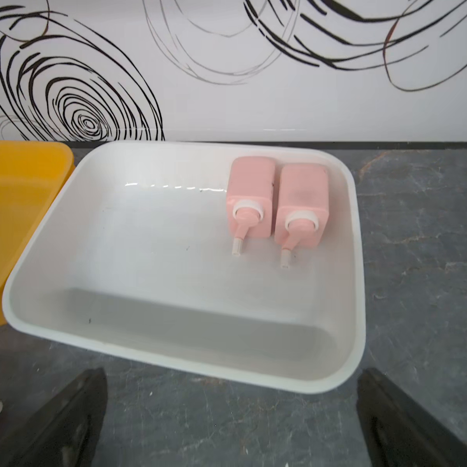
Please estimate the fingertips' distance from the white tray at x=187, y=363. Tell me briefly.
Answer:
I'd put it at 133mm.
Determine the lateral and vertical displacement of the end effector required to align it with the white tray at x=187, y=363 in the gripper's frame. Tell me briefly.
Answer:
You'd move 36mm to the left and 97mm down.
